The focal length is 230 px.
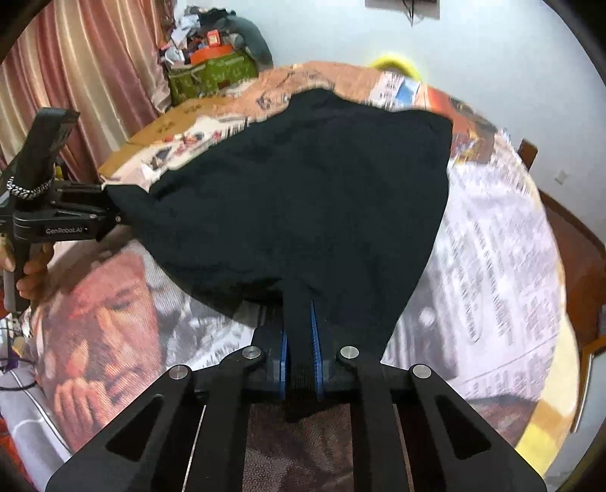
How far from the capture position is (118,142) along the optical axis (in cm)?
116.3

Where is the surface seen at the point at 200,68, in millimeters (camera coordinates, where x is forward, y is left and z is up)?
(1084, 618, 1183)

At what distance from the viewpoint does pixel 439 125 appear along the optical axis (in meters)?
0.25

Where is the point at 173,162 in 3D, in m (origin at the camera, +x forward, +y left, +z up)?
(0.328, 0.199, 0.145)

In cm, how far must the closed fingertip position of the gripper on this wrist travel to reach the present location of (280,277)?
2.5

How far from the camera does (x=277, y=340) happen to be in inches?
3.38

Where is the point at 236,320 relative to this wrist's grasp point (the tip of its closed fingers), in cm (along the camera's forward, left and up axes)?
(0.3, 3.6, -0.4)

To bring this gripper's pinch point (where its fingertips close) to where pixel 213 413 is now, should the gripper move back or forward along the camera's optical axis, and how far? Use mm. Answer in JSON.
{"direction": "back", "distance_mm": 80}

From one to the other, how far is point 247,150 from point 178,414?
10.61 inches

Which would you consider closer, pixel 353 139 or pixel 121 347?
pixel 121 347

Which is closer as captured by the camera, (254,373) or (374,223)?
(254,373)

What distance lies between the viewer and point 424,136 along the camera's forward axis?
0.784ft

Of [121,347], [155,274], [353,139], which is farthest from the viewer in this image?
[353,139]

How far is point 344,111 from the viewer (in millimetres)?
303

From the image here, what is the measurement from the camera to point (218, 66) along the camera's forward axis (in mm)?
1102

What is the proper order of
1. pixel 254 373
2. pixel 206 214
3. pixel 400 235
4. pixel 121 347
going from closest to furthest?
1. pixel 254 373
2. pixel 121 347
3. pixel 400 235
4. pixel 206 214

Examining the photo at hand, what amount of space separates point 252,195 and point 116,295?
0.14 metres

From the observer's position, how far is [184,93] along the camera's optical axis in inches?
51.85

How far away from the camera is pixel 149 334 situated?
0.379 ft

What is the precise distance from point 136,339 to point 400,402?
0.462 ft

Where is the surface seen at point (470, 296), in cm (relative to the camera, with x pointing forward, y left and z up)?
(13.9, -13.2, -3.4)

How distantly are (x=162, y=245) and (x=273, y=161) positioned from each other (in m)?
0.14

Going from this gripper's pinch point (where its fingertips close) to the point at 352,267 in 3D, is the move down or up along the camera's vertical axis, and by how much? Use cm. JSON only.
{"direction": "up", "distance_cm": 2.6}

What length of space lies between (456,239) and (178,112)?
0.98 meters

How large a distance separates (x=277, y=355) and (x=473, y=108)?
2.575 feet

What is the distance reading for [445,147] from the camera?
22.8 cm

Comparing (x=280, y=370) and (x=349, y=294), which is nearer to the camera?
(x=280, y=370)
